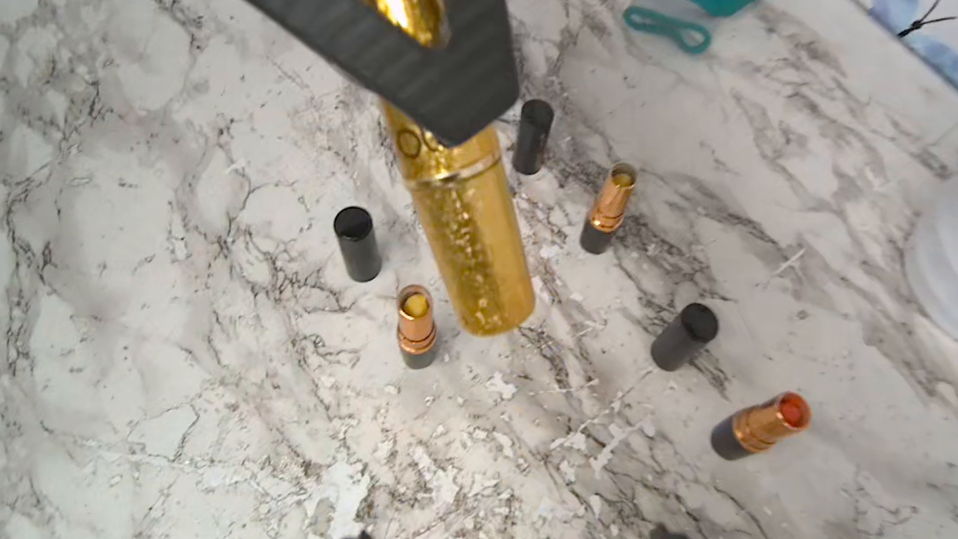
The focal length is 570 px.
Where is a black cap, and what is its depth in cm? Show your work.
Position in the image: (354, 224)
Edge pixels: (348, 206), (367, 281)
Apparent size = sqrt((367 - 348)^2 + (281 - 206)^2) = 77 px
Physical size ≈ 4.1 cm
Distance = focal length * physical size / apparent size = 570 * 4.1 / 77 = 30.4 cm
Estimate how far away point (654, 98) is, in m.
0.412
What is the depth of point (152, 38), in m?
0.387
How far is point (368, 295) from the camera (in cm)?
32.1
